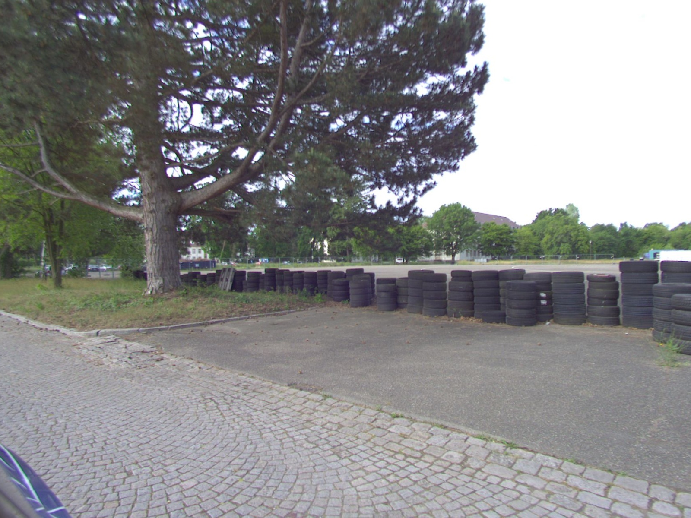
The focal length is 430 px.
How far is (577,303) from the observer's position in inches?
346

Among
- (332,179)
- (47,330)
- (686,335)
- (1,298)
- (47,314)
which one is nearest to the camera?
(686,335)

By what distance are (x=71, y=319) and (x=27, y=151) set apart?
43.5ft

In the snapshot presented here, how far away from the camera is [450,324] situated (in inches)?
391

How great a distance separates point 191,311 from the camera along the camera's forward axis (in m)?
11.3

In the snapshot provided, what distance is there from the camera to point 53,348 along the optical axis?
830 centimetres

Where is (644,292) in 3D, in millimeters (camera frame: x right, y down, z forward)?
(5743, 625, 8050)

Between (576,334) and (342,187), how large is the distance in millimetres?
5244

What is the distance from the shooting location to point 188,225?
65.2ft

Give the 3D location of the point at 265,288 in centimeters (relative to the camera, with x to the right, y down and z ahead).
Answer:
(-349, 125, 1901)

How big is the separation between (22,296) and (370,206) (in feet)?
47.5

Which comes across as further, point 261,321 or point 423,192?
point 423,192

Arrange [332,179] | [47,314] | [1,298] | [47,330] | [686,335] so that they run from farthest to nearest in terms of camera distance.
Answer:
[1,298]
[47,314]
[47,330]
[332,179]
[686,335]

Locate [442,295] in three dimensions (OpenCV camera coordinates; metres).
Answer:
(2.49, 0.92, 10.95)

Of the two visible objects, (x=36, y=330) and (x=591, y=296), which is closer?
(x=591, y=296)

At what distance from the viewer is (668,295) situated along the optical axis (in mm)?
6670

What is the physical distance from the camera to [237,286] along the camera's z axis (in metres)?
20.8

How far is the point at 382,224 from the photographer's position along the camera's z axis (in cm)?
1495

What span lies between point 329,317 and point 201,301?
3906mm

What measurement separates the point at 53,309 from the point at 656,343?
50.0 ft

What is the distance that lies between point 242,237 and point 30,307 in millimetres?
8299

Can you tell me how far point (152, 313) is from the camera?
10635 millimetres
